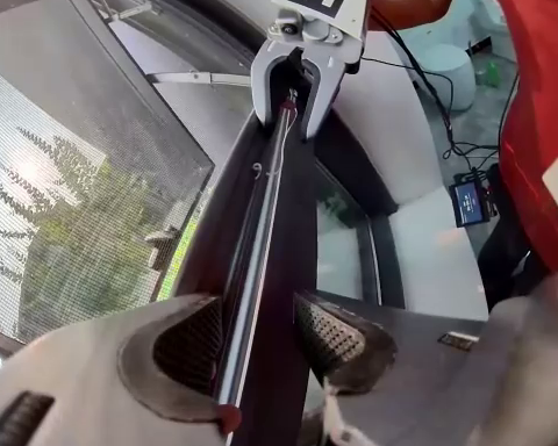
Question: Depth to the spot at pixel x=123, y=74, please.
A) 10.7 in
B) 16.5 in
Answer: A

Question: Work out how far the spot at pixel x=277, y=49 is from the camera's viewpoint.
A) 10.2 in
B) 18.3 in
C) 32.8 in
D) 5.7 in
Answer: D

Question: From this vantage point, how far off is the spot at pixel x=167, y=195?
A) 9.5 in
B) 17.3 in
C) 31.4 in
D) 57.1 in
Answer: B

Question: Can you tell if the spot at pixel x=410, y=250 is more than 20 in away from the camera?
A) No
B) Yes
Answer: B

Question: Which is further off, the spot at pixel x=219, y=103 or the spot at pixel x=161, y=78?
A) the spot at pixel x=161, y=78
B) the spot at pixel x=219, y=103
Answer: B

Question: Could you estimate how far the spot at pixel x=367, y=136 is from the camera?
A) 31.3 in
B) 11.5 in
C) 51.8 in
D) 19.0 in
Answer: D

Question: Distance of the spot at pixel x=161, y=78 relative to the spot at pixel x=219, y=103?
A) 7.3 in
B) 15.8 in
Answer: A

